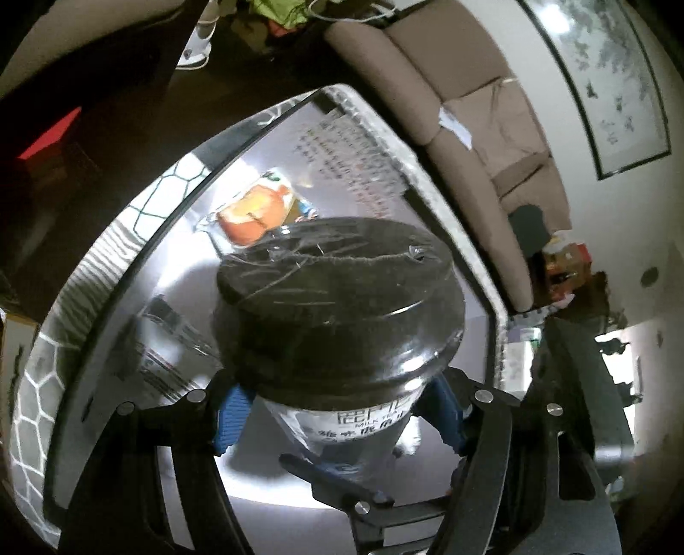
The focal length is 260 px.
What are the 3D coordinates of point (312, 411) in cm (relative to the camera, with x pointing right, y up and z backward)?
(-0.8, -4.0, -6.9)

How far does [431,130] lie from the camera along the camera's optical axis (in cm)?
87.9

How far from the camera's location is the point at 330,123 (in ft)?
0.579

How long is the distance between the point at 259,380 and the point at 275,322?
0.063 feet

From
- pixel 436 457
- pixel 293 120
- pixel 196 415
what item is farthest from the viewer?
pixel 436 457

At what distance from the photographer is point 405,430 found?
9.35 inches

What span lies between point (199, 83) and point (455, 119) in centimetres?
119.2

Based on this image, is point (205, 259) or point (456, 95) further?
point (456, 95)

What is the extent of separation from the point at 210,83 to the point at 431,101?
0.931 metres

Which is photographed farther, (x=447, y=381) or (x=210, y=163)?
(x=210, y=163)

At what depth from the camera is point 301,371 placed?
6.3 centimetres

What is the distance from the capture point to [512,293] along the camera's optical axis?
1336 mm

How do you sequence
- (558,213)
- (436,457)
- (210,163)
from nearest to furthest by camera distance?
(210,163)
(436,457)
(558,213)

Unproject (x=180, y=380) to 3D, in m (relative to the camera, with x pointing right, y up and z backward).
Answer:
(-0.112, -0.074, -0.148)

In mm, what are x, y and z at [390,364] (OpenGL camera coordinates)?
(13, -23, -64)

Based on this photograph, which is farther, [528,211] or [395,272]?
[528,211]

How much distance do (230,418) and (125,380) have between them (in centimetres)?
11.6

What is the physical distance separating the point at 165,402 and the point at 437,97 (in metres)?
1.542

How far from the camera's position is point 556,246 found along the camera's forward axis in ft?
5.622

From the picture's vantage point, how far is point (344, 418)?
72 millimetres

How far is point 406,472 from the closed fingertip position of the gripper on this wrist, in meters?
0.243

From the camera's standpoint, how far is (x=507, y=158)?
1195 millimetres

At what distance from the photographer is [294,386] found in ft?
0.210

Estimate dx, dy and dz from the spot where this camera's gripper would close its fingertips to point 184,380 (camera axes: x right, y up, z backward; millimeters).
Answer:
(-109, -39, -20)

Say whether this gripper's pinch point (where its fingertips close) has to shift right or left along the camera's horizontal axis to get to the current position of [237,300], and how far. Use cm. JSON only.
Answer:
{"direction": "left", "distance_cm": 3.0}

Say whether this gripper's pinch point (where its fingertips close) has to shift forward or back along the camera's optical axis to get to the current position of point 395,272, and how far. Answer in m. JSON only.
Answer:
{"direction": "back", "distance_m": 0.051}
